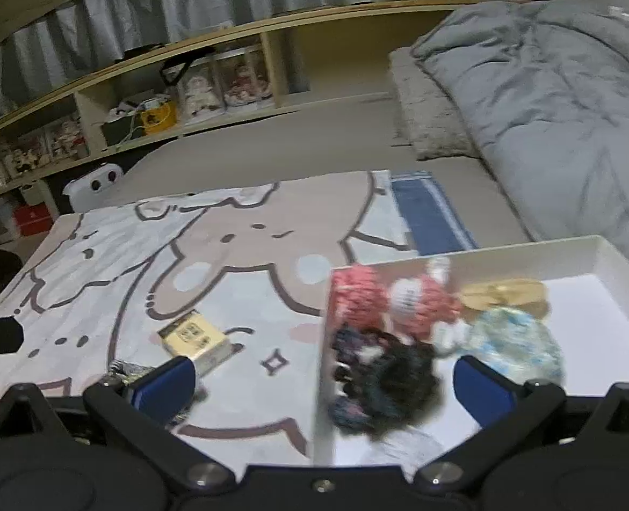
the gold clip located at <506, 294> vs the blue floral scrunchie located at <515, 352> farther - The gold clip
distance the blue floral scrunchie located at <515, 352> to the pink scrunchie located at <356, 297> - 5.8 in
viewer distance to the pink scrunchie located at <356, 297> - 13.9 in
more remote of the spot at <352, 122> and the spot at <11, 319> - The spot at <352, 122>
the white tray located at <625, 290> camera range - 12.5 in
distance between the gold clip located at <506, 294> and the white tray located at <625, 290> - 5.4 in
